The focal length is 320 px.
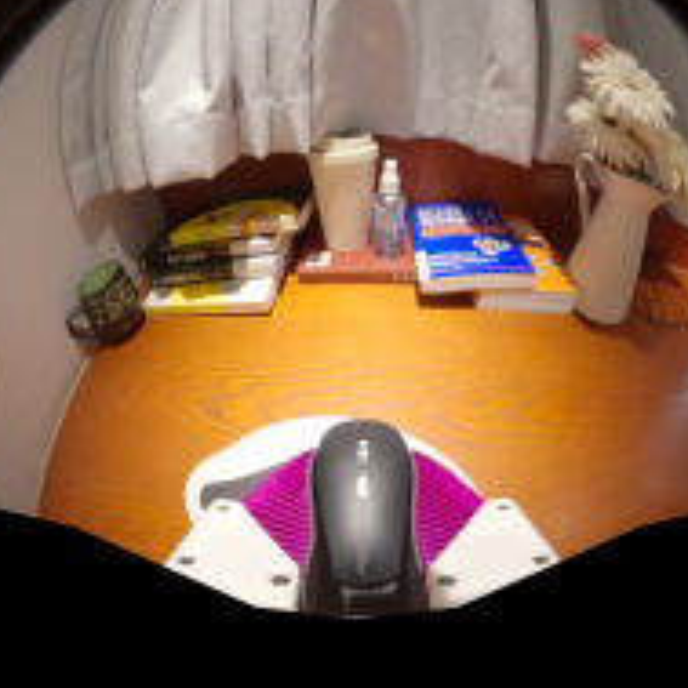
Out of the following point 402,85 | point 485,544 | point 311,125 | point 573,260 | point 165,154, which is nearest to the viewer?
point 485,544

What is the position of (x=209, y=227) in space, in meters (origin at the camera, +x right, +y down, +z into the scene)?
(-0.194, -0.164, 0.405)

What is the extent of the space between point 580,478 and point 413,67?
509 millimetres

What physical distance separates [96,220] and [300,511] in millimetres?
520

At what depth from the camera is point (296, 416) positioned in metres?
0.301

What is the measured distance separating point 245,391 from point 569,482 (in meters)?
0.340

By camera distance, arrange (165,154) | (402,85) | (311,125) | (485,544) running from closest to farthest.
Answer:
(485,544) → (165,154) → (311,125) → (402,85)

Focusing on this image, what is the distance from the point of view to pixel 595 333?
1.097 feet

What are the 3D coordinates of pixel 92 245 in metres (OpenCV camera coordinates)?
(-0.398, -0.147, 0.360)

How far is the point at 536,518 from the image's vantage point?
8.07 inches

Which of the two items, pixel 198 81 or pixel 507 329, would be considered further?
pixel 507 329

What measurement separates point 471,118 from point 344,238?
25.1 centimetres

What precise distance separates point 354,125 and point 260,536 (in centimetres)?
42.7

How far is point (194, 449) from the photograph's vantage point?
28.1cm

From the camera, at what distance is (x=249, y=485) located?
0.253 m

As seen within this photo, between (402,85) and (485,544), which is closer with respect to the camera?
(485,544)

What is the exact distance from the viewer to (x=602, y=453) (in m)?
0.228

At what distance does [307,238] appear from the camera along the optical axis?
48.9 centimetres

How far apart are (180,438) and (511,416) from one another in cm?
33.5

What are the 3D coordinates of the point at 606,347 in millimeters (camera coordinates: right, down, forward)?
(348, 10, 316)

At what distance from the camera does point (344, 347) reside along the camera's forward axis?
1.171 ft

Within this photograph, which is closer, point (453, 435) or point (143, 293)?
point (453, 435)

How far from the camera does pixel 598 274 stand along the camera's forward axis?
0.311 meters
